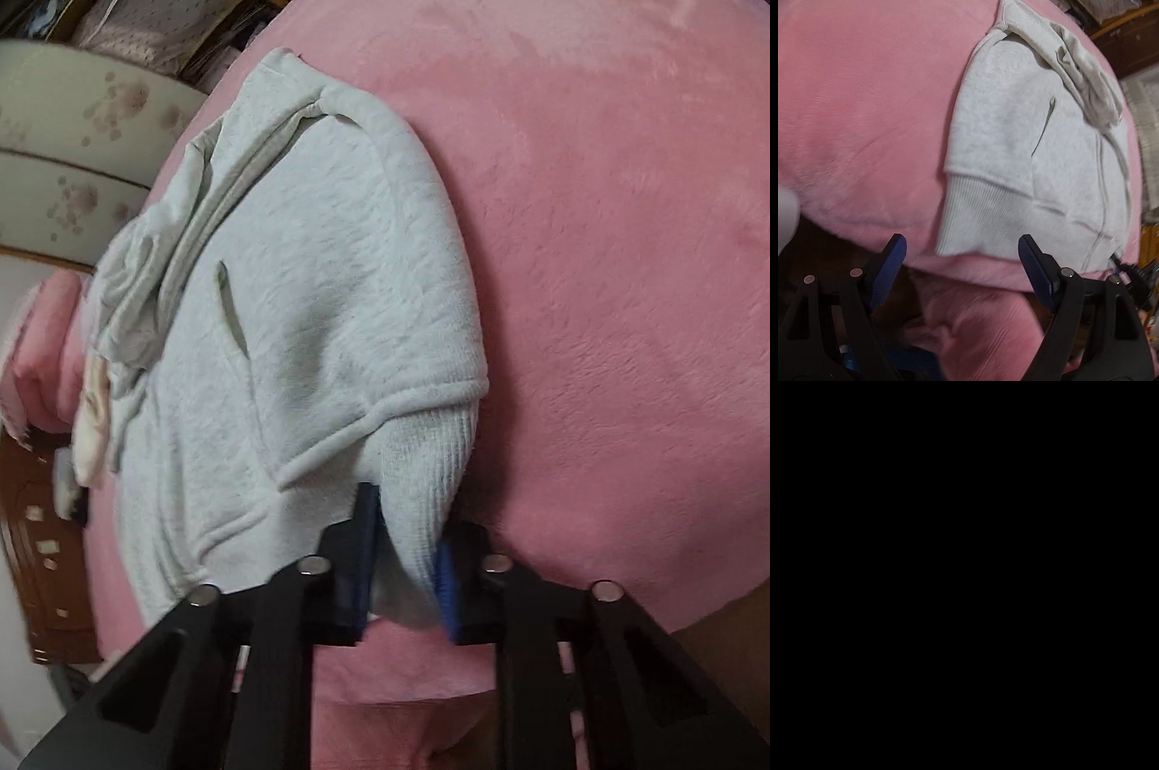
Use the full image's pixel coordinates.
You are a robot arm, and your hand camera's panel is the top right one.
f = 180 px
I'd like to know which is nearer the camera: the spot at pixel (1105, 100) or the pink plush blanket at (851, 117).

The pink plush blanket at (851, 117).

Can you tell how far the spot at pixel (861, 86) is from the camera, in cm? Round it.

Around 13 cm.

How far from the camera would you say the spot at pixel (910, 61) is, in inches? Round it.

Estimated at 6 in.

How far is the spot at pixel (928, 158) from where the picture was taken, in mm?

156 mm or so.

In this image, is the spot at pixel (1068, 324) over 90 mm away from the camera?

No.

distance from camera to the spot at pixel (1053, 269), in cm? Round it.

Approximately 8 cm.

